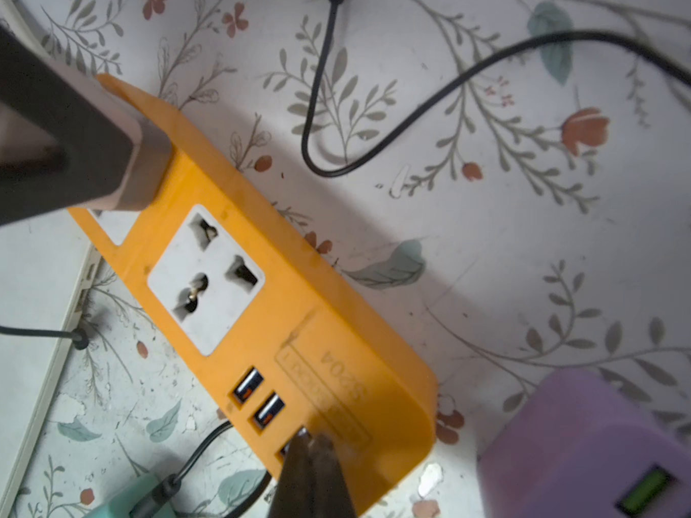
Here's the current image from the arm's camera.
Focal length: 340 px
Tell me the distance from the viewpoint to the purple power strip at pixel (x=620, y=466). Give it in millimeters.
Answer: 78
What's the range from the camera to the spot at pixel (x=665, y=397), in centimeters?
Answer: 10.3
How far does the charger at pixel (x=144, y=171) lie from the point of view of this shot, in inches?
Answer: 3.8
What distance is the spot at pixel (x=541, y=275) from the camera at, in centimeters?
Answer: 11.0
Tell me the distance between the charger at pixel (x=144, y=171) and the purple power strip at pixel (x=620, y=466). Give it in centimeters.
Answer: 13.6
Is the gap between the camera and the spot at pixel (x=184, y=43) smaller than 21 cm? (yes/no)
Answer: Yes
